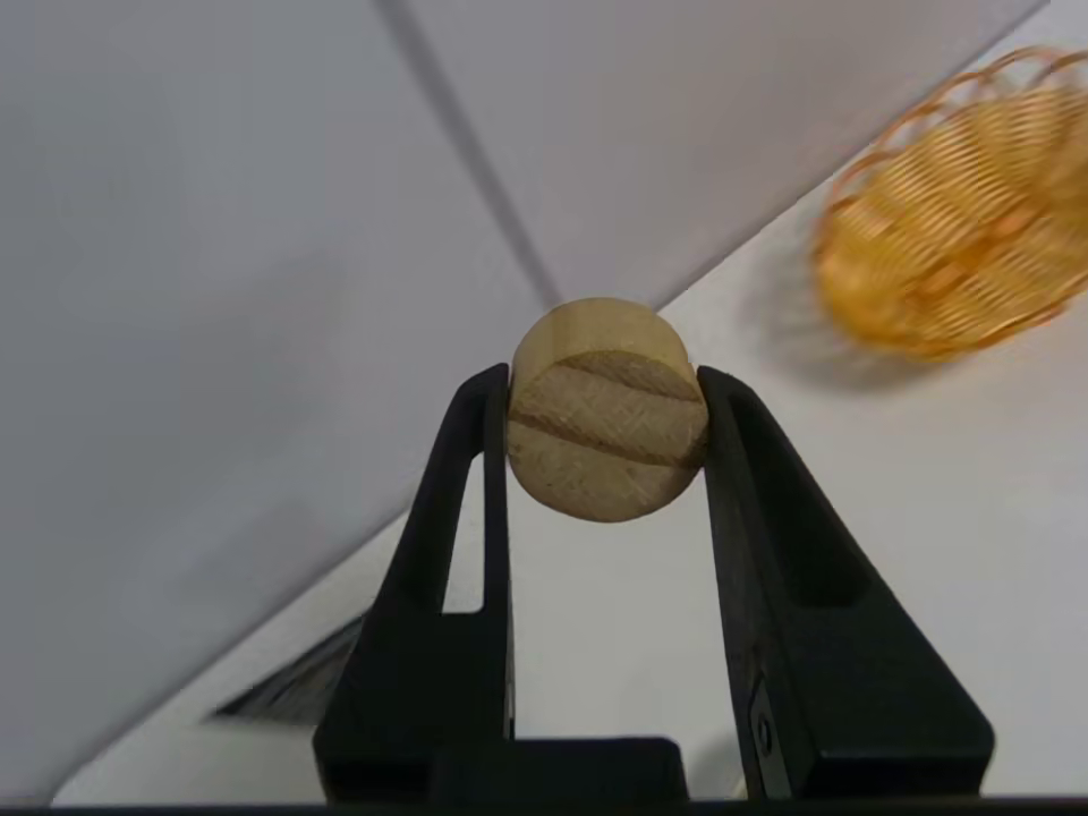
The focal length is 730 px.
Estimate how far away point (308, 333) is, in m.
0.293
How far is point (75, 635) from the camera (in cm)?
33.6
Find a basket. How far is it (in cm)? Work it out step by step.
Location: (999, 202)
Endpoints: (923, 103), (1077, 292)
Apparent size = sqrt((1077 - 923)^2 + (292 - 103)^2) = 244 px
True size: about 11.9 cm
Depth = focal length * true size / apparent size = 730 * 11.9 / 244 = 35.6 cm
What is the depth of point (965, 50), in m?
0.406
